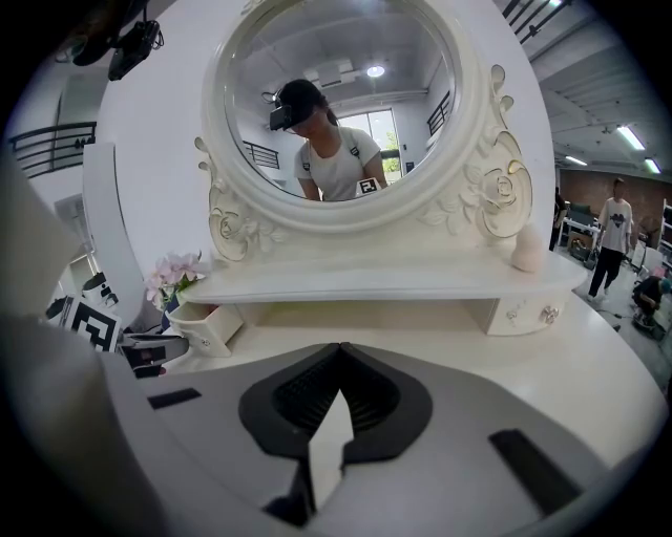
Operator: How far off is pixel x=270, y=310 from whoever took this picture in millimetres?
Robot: 293 mm
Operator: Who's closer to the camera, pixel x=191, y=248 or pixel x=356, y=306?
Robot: pixel x=356, y=306
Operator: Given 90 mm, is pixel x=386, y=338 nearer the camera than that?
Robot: no
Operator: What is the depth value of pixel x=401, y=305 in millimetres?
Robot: 255 mm
